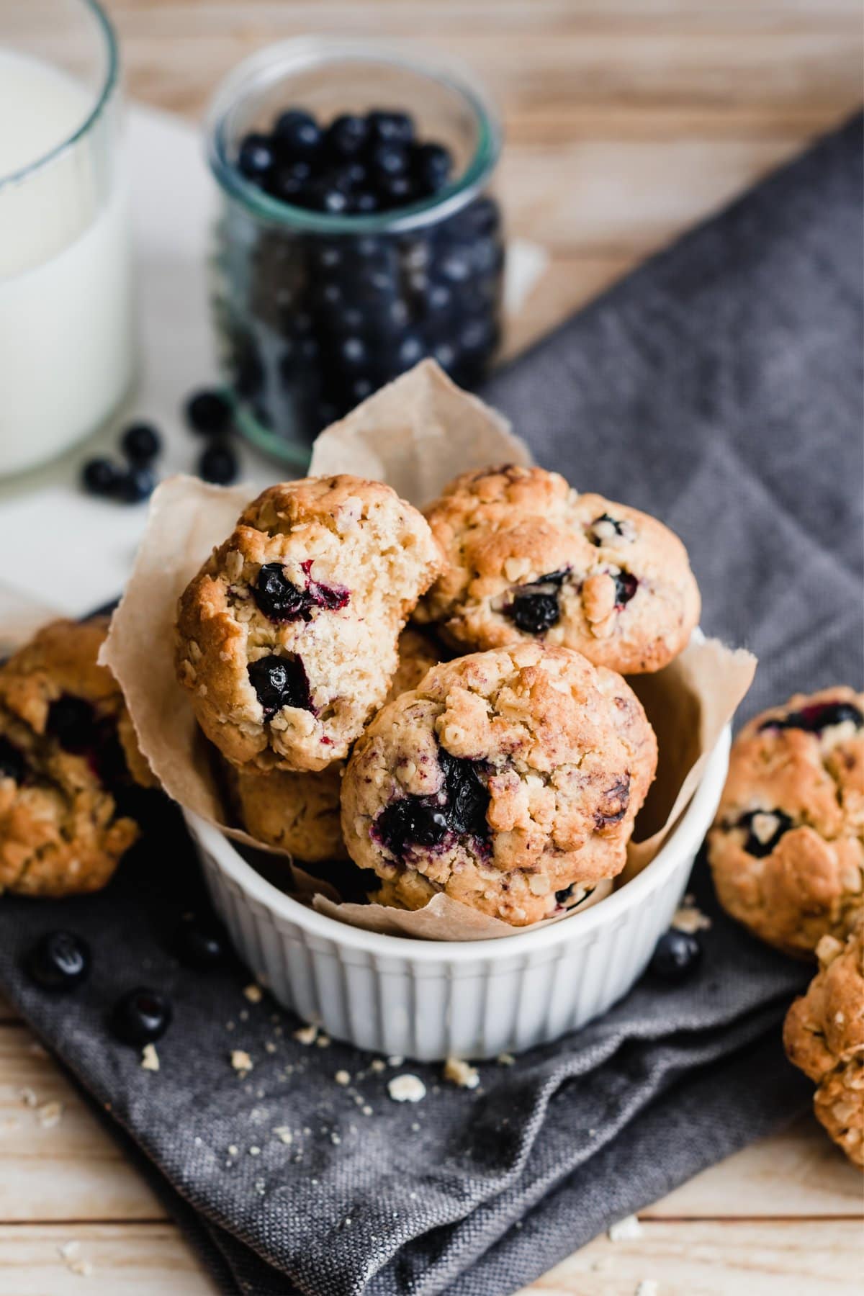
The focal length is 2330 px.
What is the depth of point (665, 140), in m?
0.73
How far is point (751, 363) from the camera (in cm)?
63.9
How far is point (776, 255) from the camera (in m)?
0.66
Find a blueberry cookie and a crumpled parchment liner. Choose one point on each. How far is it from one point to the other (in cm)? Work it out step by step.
Blueberry cookie: at (500, 782), depth ≈ 44.3 cm
Crumpled parchment liner: at (416, 464), depth ≈ 51.7 cm
Difference across the image ≈ 6.8 cm
Depth difference = 51.7 - 44.3 = 7.4 cm
Straight-line distance = √(difference across the image² + depth difference²) = √(6.8² + 7.4²) = 10.0 cm
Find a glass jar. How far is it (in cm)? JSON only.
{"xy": [356, 263], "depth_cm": 59.5}
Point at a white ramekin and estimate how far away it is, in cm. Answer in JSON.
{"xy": [455, 972], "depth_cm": 46.9}
